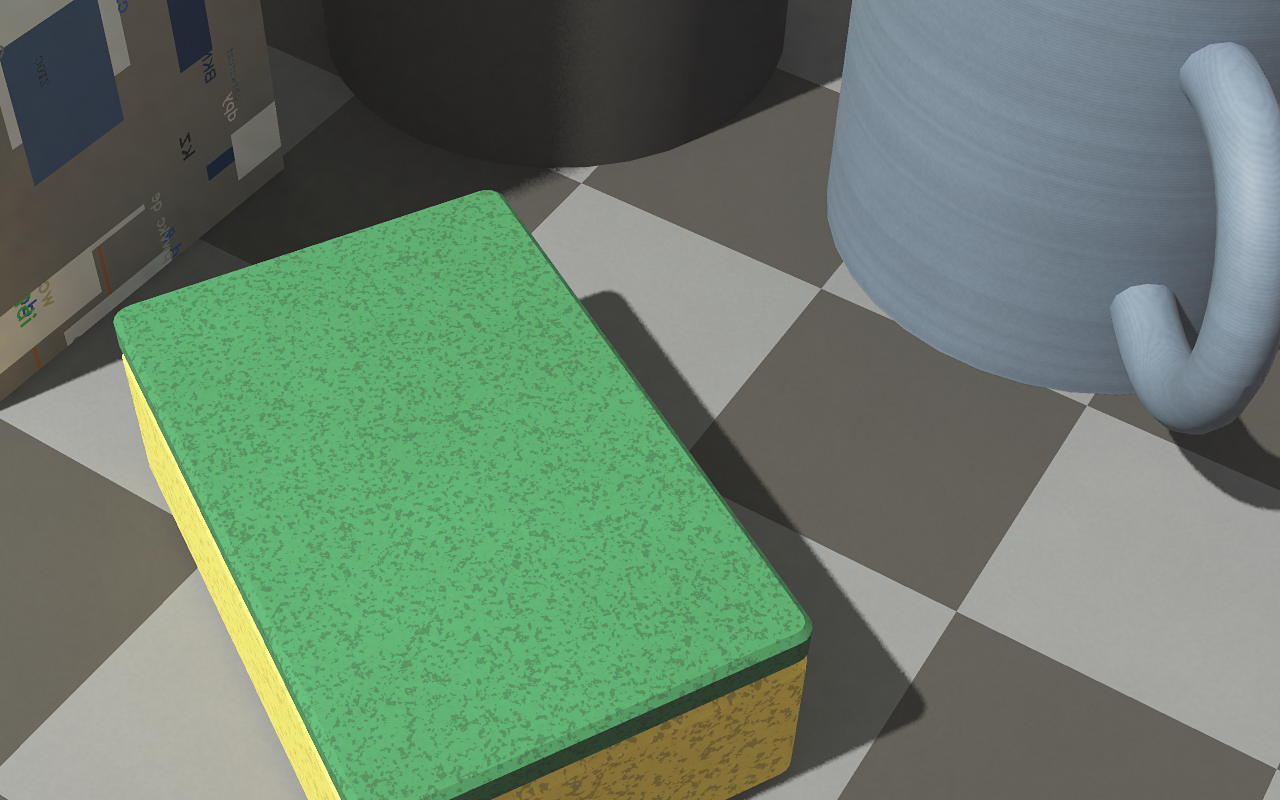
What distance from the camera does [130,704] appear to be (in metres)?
0.257

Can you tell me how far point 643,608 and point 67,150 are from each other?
11.7cm

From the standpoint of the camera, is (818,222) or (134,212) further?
(818,222)

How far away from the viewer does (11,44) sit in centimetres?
26.2

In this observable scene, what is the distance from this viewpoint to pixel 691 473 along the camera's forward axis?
245 millimetres

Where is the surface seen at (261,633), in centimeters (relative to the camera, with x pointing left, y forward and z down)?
(4.6, 23.1, 2.8)

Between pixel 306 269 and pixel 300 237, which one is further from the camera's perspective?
pixel 300 237

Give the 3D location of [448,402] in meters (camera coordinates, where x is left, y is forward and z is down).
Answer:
(0.025, 0.252, 0.000)

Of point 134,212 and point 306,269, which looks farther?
point 134,212

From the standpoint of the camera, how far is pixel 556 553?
0.773ft

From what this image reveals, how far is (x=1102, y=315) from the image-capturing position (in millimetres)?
289

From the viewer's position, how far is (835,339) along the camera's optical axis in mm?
308

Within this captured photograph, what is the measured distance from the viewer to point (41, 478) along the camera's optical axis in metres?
0.284

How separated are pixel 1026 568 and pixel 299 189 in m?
0.141

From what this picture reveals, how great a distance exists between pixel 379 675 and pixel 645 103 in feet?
0.454

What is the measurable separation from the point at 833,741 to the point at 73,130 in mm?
142

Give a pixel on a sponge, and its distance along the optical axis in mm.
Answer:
(460,526), 238 mm

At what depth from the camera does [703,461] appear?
28.9cm
